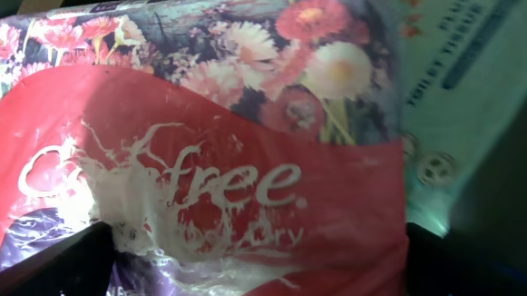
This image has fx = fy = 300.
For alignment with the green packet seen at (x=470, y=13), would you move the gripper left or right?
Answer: right
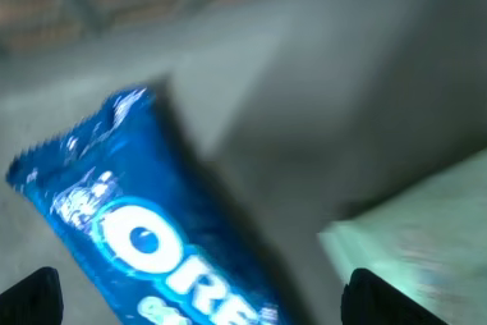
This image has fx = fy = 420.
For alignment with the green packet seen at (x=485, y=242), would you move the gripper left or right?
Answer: right
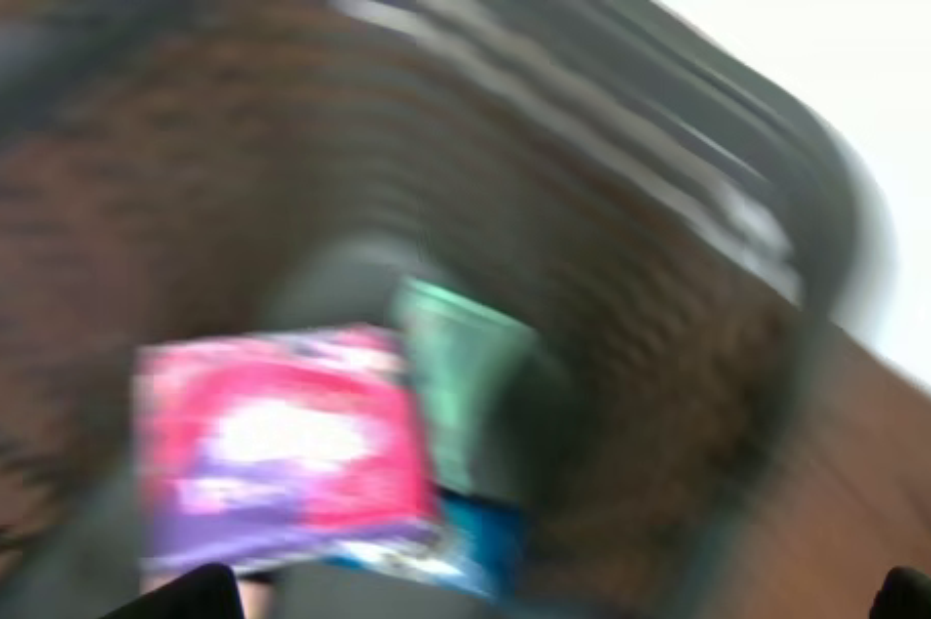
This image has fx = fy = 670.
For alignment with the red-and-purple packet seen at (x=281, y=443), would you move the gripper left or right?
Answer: left
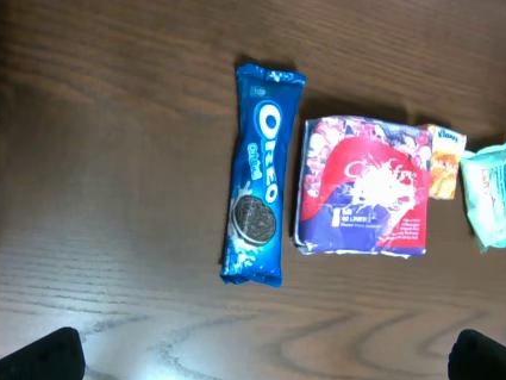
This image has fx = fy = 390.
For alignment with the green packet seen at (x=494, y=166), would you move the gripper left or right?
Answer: right
